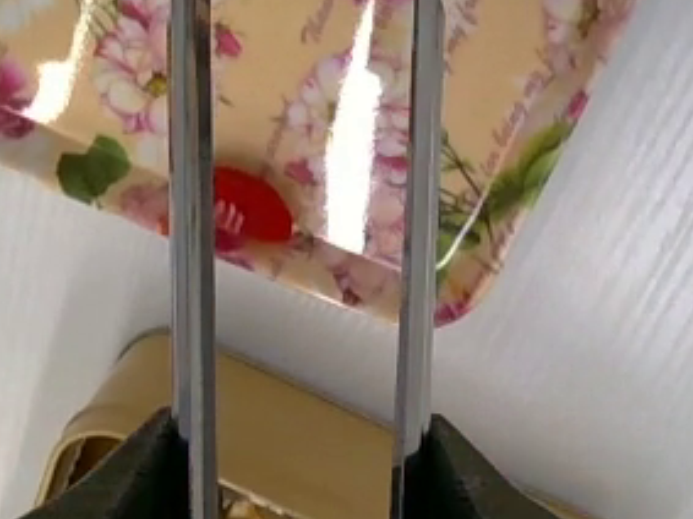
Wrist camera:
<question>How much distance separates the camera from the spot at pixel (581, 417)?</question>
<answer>Estimated at 29.2 cm.</answer>
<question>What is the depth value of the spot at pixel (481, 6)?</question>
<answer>The depth is 24.6 cm.</answer>
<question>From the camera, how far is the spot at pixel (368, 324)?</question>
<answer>The depth is 29.1 cm.</answer>
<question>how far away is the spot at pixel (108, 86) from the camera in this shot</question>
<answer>About 27.1 cm from the camera.</answer>
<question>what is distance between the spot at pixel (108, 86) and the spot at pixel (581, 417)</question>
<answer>It's about 17.0 cm.</answer>
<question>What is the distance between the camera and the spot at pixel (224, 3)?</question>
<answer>It's about 25.6 cm away.</answer>
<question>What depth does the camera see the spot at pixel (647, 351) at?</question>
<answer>Its depth is about 28.0 cm.</answer>
